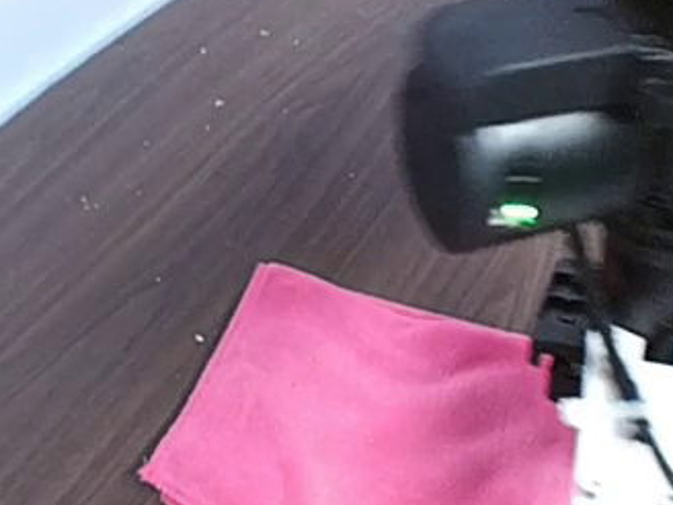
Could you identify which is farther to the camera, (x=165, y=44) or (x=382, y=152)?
(x=165, y=44)

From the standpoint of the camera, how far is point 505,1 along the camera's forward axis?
0.190 m

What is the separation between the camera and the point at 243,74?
560mm

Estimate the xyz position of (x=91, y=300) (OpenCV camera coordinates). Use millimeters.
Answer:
(-148, 29, 400)

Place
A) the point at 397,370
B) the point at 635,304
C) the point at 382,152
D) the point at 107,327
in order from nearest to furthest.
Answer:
the point at 635,304 < the point at 397,370 < the point at 107,327 < the point at 382,152

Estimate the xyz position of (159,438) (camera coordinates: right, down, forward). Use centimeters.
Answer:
(-9.0, 9.6, 33.8)

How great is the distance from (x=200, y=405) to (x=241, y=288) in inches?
3.40

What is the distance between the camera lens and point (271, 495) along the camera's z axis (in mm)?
310

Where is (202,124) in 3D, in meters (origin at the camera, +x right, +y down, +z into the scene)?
(-0.102, -0.099, 0.515)

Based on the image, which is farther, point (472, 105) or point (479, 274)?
point (479, 274)

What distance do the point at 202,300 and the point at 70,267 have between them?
0.095 metres

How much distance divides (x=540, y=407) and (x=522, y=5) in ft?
0.692

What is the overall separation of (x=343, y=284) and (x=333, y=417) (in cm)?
9.4

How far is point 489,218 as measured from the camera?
18.5 cm

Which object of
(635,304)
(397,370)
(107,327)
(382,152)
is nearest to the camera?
(635,304)

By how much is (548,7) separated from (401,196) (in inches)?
10.75

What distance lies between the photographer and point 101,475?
32.3cm

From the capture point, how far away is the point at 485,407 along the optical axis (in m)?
0.335

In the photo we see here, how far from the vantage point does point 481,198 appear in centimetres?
18.0

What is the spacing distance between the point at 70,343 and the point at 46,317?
0.094 feet

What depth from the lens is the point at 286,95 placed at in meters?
0.538

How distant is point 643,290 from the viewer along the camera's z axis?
220mm

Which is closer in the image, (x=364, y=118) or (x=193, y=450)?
(x=193, y=450)
